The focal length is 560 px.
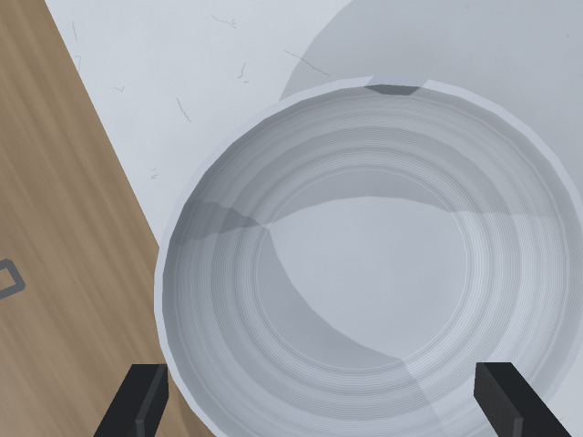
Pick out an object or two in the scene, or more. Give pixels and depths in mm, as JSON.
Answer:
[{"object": "bowl", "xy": [372, 265], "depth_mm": 240}]

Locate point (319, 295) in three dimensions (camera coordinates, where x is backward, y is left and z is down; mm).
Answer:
(-243, -12, 33)

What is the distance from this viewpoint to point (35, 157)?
227 millimetres

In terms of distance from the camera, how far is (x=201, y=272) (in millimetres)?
222

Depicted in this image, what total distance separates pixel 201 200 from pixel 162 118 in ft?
0.141

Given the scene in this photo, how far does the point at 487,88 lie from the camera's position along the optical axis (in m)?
0.228

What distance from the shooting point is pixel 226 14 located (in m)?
0.216

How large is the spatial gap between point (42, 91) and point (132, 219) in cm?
6.1

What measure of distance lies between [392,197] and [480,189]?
0.035 m

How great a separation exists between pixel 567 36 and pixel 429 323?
13.0 centimetres

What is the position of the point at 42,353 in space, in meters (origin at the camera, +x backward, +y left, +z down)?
(-0.248, 0.110, 0.060)

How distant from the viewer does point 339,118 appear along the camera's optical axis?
209 mm

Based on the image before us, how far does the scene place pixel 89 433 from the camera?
25.9 cm

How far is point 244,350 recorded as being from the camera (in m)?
0.238

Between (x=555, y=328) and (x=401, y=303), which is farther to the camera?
(x=401, y=303)

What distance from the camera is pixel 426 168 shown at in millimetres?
227
